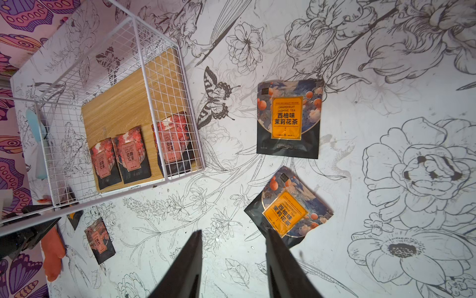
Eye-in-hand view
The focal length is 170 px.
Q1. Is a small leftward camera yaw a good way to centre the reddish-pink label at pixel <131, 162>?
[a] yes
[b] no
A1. a

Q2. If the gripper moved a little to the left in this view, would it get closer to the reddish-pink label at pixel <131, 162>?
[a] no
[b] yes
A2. b

